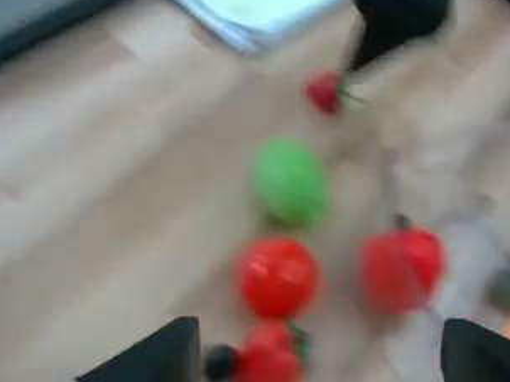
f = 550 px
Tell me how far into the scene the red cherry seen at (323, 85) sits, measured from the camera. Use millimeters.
458 mm from the camera.

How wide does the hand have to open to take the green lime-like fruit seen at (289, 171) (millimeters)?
Best guess: 49 mm.

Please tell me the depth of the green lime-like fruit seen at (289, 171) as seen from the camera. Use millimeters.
The depth is 379 mm.

